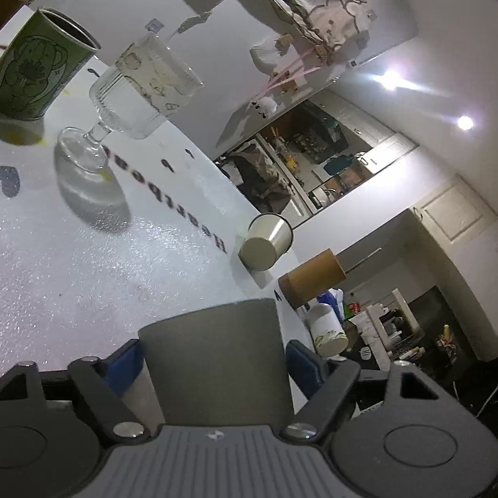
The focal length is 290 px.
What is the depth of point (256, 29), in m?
0.823
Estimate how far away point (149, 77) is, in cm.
17.3
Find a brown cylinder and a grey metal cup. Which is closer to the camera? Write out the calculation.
Brown cylinder: at (321, 272), depth ≈ 50.3 cm
Grey metal cup: at (216, 362), depth ≈ 11.2 cm
Depths: 11.2 < 50.3
Answer: grey metal cup
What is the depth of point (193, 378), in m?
0.115
